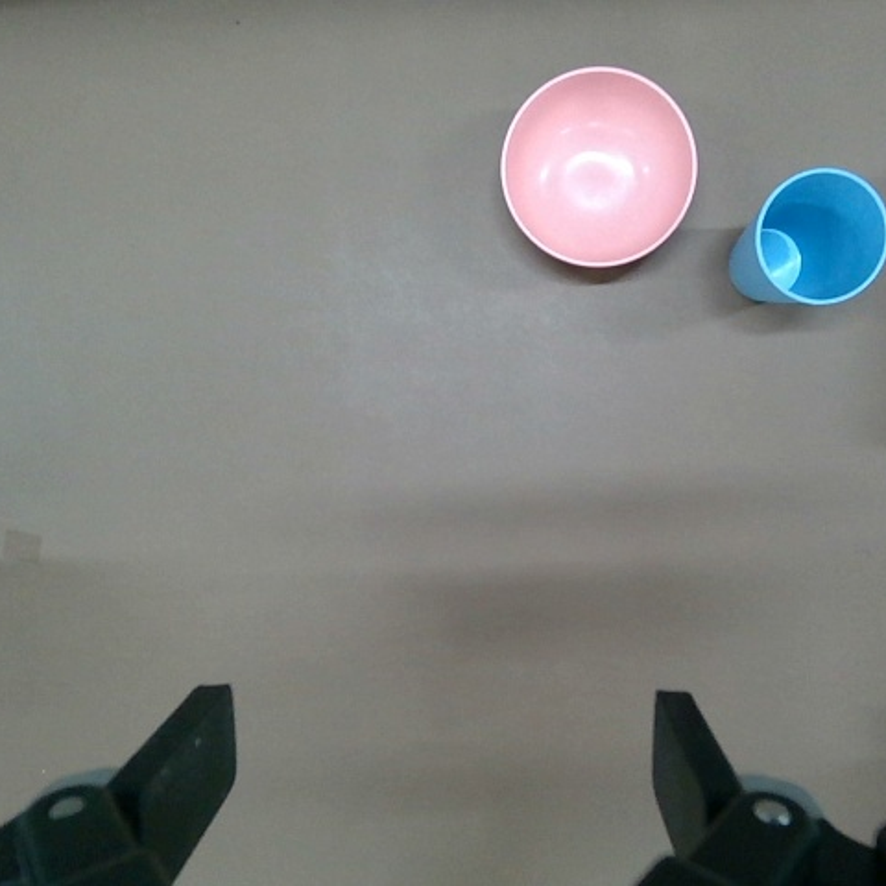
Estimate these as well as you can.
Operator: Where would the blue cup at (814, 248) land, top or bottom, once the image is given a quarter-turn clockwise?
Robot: bottom
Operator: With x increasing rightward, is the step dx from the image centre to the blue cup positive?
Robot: yes
